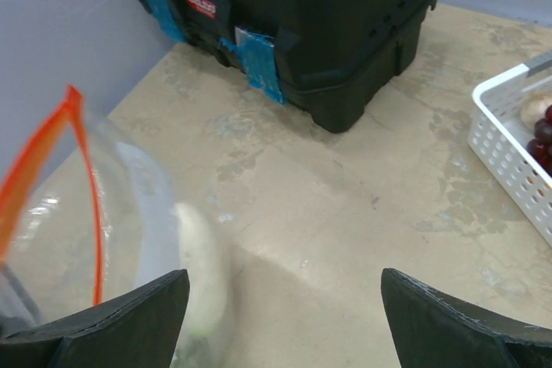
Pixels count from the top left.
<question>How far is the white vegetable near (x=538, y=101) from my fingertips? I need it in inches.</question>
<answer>14.8</answer>
